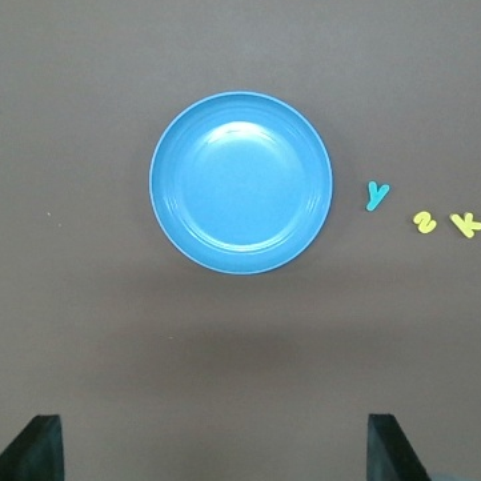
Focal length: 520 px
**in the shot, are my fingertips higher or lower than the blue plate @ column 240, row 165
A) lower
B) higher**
A) lower

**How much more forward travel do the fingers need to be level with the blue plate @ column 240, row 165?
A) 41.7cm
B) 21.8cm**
A) 41.7cm

